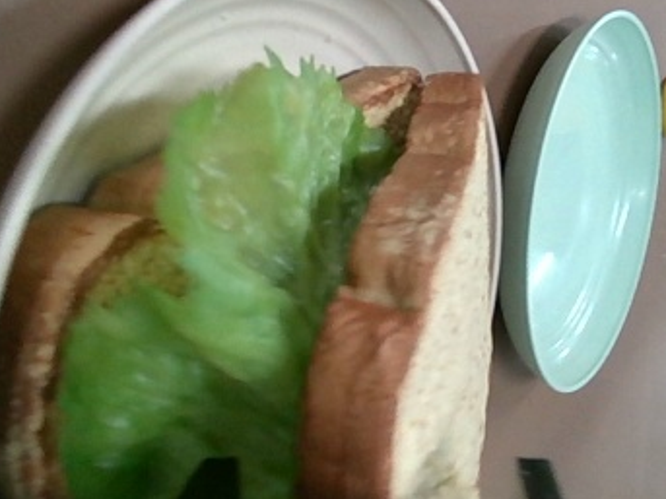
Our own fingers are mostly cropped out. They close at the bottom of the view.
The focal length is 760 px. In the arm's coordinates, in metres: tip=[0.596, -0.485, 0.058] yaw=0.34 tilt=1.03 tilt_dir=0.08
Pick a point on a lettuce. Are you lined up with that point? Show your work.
Lettuce: pixel (181, 375)
Going straight down, the gripper lands at: (376, 492)
Gap right in the picture ≈ -0.026 m
Gap up in the picture ≈ 0.035 m
Picture right, in the arm's axes = (cos(yaw), sin(yaw)) = (cos(0.34), sin(0.34)) = (0.943, 0.333)
Picture up, in the arm's axes = (-sin(yaw), cos(yaw)) = (-0.333, 0.943)
Move = gap right × picture right + gap up × picture up = -0.026 × (0.943, 0.333) + 0.035 × (-0.333, 0.943) = (-0.036, 0.024) m
Target = tip + move = (0.596, -0.485) + (-0.036, 0.024) = (0.560, -0.461) m
Length of the move = √((-0.036)² + 0.024²) = 0.043 m
Lined up (within 0.02 m)? 0.043 ≥ 0.02, so no
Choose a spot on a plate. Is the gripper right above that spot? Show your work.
Plate: pixel (583, 152)
Going straight down, the gripper lands at: (376, 492)
Gap right in the picture ≈ 0.291 m
Gap up in the picture ≈ 0.006 m
Picture right, in the arm's axes = (cos(yaw), sin(yaw)) = (cos(0.34), sin(0.34)) = (0.943, 0.333)
Picture up, in the arm's axes = (-sin(yaw), cos(yaw)) = (-0.333, 0.943)
Move = gap right × picture right + gap up × picture up = 0.291 × (0.943, 0.333) + 0.006 × (-0.333, 0.943) = (0.272, 0.103) m
Target = tip + move = (0.596, -0.485) + (0.272, 0.103) = (0.868, -0.382) m
Length of the move = √(0.272² + 0.103²) = 0.291 m
Lined up (within 0.02 m)? 0.291 ≥ 0.02, so no
